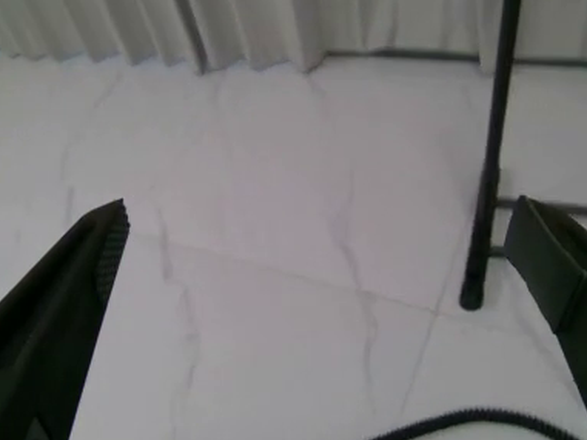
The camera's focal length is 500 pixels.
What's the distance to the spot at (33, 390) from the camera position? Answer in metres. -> approx. 0.140 m
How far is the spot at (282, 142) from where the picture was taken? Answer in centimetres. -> approx. 138.7 cm
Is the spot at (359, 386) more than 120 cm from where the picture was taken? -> no
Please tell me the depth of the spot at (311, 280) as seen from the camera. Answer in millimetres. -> approx. 1023 mm
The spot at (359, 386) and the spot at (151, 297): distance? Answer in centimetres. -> approx. 48.2 cm
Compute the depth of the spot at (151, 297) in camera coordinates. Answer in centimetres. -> approx. 105.4 cm
